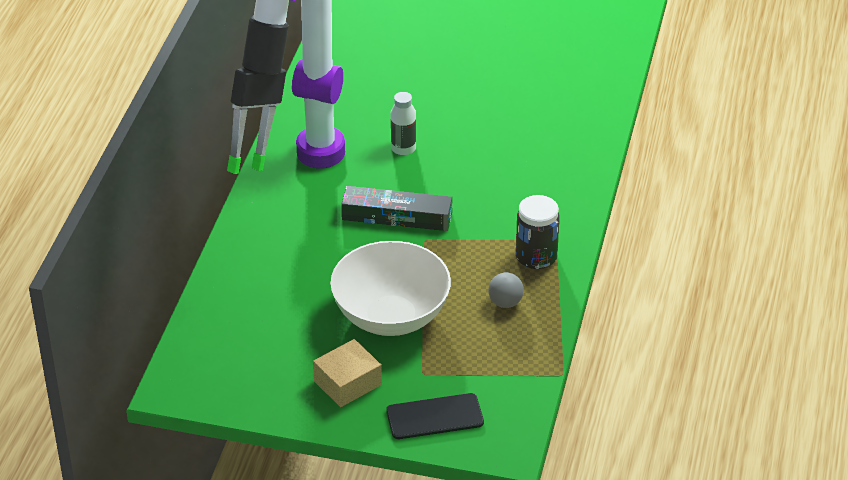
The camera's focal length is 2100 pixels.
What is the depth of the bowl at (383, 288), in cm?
334.6
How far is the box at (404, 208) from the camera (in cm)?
353.2
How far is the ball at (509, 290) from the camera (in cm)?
336.0
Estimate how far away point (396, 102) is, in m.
3.603
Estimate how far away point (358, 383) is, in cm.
321.6
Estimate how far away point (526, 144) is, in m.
3.687
